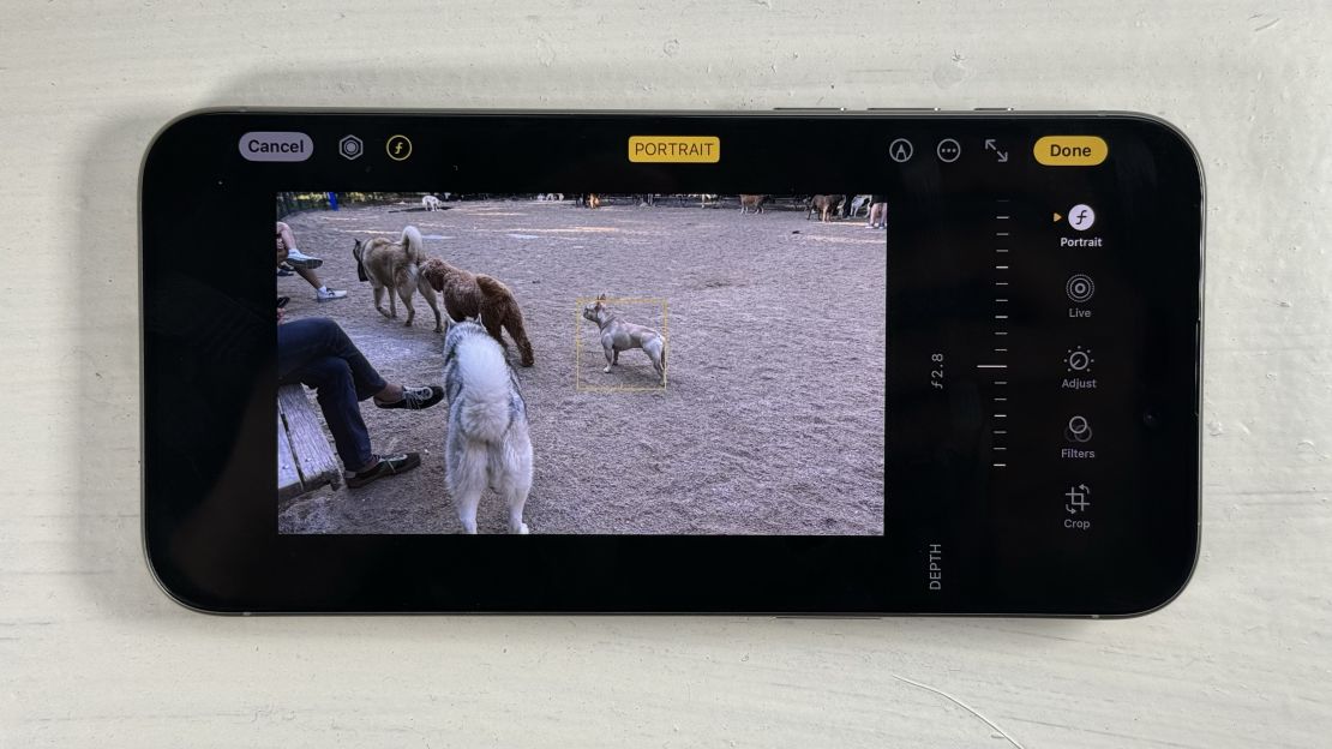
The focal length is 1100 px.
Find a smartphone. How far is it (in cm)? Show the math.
Position in the image: (676, 365)
Edge pixels: (148, 358), (1195, 365)
Size in pixels = √((1195 - 148)² + (365 - 358)²) = 1047 px
Actual size ≈ 15.9 cm
Distance = focal length × actual size / size in pixels = 1100 × 15.9 / 1047 = 16.7 cm
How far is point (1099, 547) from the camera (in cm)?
16.9
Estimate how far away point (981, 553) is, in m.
0.169
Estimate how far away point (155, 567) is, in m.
0.169
